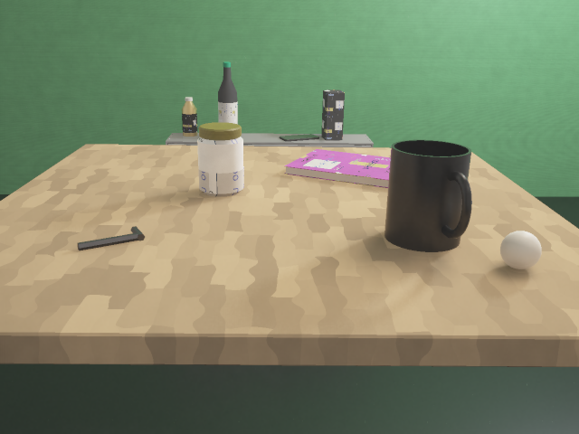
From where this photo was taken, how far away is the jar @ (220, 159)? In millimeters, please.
~782 mm

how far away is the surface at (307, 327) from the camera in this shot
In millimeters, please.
~472 mm

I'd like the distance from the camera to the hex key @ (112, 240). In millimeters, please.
~630 mm

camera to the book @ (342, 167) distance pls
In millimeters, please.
~919 mm

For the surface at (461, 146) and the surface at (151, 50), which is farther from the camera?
The surface at (151, 50)

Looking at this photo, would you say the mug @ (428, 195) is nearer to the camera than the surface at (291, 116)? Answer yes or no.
Yes

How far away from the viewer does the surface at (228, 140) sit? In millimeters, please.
~781 mm

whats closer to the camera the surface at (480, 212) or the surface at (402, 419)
The surface at (480, 212)

